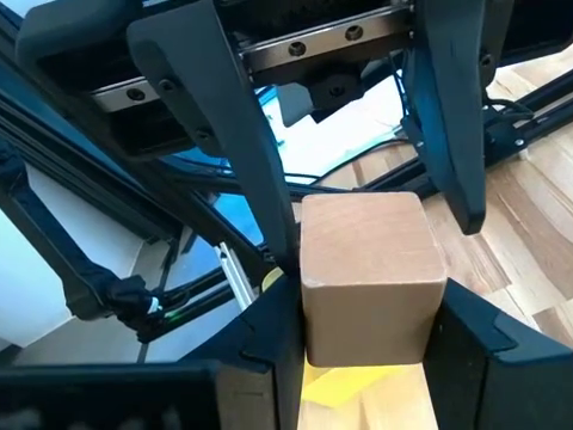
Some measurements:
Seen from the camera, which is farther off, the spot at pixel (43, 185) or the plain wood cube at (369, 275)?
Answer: The spot at pixel (43, 185), I'd say.
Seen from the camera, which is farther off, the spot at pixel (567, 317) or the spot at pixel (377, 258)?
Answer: The spot at pixel (567, 317), I'd say.
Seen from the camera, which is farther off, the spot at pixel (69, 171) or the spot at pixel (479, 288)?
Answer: The spot at pixel (69, 171), I'd say.
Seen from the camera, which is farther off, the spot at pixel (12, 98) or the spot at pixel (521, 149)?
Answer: The spot at pixel (12, 98), I'd say.
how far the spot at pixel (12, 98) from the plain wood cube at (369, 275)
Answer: I'd say 2963 mm.
